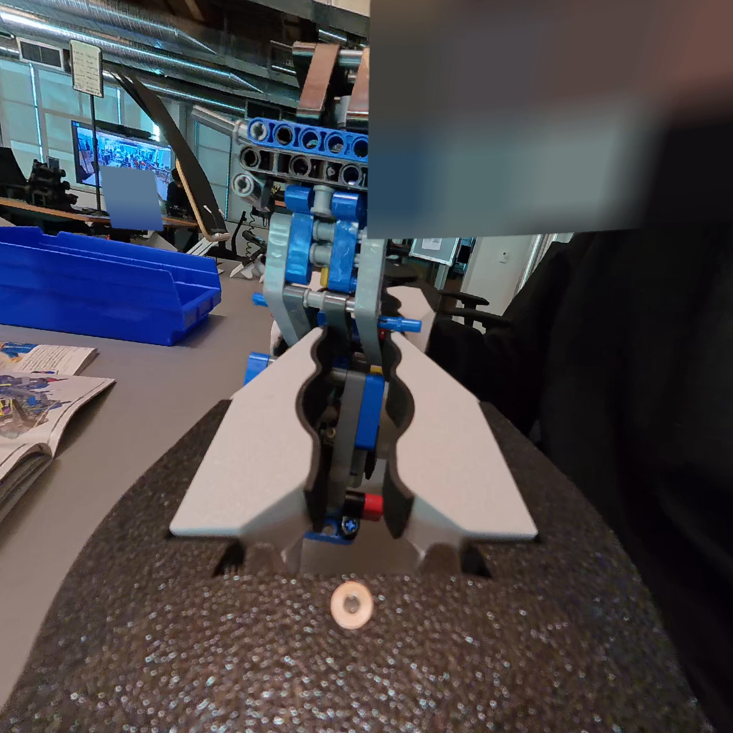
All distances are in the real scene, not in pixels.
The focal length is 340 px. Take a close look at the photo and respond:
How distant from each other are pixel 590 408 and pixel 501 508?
26.7 centimetres

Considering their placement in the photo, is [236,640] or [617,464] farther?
[617,464]

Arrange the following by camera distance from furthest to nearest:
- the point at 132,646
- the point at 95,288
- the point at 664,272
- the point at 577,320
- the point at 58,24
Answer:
the point at 58,24 → the point at 95,288 → the point at 577,320 → the point at 664,272 → the point at 132,646

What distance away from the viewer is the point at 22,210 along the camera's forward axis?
2368 mm

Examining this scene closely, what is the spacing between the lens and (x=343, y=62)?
0.11 metres

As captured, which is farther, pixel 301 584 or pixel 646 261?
pixel 646 261

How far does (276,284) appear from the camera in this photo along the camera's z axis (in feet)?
0.41

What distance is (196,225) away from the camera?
4451 mm

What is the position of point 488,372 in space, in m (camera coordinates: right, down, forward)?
(0.134, 0.008, 0.384)

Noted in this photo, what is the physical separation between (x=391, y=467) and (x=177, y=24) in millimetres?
6437

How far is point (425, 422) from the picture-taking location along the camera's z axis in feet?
0.29

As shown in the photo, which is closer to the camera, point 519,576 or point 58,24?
point 519,576

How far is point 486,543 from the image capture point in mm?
63

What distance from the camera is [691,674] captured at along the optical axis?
193 millimetres

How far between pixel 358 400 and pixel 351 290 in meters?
0.04

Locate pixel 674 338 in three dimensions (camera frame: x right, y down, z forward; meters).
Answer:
(0.207, -0.019, 0.239)

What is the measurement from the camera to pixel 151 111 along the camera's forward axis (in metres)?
0.94

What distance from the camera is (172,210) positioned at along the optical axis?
15.322 feet

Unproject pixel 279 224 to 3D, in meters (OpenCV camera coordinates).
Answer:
(-0.032, -0.051, 0.124)

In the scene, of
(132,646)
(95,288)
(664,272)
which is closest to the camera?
(132,646)

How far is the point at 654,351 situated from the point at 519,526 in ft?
0.84

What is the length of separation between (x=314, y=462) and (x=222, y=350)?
448 millimetres

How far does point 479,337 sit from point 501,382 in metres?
0.06
